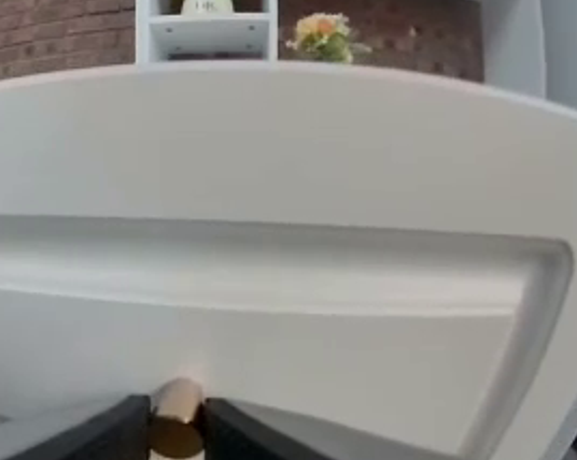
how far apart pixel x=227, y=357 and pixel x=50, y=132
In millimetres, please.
89 mm.

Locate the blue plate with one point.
Blue plate not visible.

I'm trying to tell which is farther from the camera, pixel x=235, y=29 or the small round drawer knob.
Pixel x=235, y=29.

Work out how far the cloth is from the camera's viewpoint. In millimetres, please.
Not in frame.

